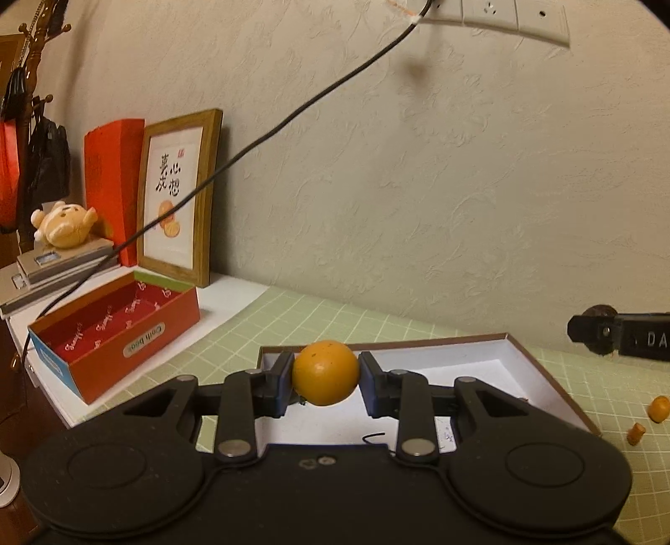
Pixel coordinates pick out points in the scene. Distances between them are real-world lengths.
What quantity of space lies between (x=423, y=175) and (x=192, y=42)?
602mm

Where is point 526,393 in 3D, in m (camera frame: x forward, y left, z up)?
(0.326, -0.256, -0.141)

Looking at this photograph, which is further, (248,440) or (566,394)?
(566,394)

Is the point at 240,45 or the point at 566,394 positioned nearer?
the point at 566,394

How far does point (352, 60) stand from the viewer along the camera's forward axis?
40.9 centimetres

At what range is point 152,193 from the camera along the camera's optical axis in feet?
2.002

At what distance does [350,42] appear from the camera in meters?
0.398

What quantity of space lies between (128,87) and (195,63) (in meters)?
0.309

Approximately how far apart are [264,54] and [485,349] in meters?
0.621

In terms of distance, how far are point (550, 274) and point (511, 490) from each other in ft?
1.585

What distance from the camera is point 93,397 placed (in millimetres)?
273

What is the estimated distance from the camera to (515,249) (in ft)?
1.370

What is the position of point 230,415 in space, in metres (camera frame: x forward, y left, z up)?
(0.074, 0.026, -0.034)

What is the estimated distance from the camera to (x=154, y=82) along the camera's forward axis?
0.579 meters

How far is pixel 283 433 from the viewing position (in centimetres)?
28.2

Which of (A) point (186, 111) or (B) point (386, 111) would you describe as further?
(A) point (186, 111)

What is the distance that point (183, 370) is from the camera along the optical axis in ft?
1.150

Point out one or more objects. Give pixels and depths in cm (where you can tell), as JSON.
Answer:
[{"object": "shallow white box", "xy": [519, 352], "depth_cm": 35.4}, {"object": "green grid mat", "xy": [235, 335], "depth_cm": 43.5}, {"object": "small round orange fruit", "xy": [325, 373], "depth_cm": 13.1}, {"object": "black cable", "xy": [268, 134]}, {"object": "open red box", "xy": [138, 330], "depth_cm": 34.3}]
